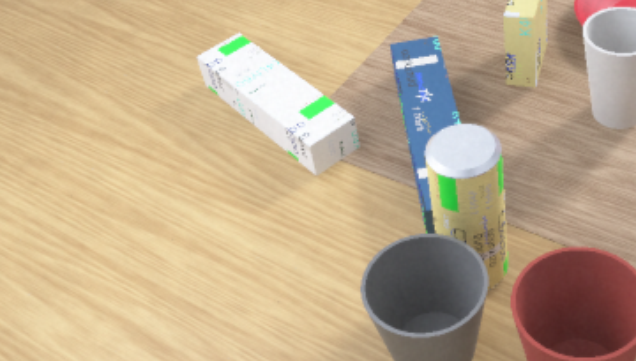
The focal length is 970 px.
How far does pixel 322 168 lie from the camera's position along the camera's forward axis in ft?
2.80

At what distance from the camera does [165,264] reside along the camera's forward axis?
815mm

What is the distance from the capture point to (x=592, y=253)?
638mm

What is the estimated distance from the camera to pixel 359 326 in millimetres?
738

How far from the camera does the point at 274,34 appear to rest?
3.312ft

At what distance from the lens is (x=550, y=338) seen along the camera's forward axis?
2.244ft
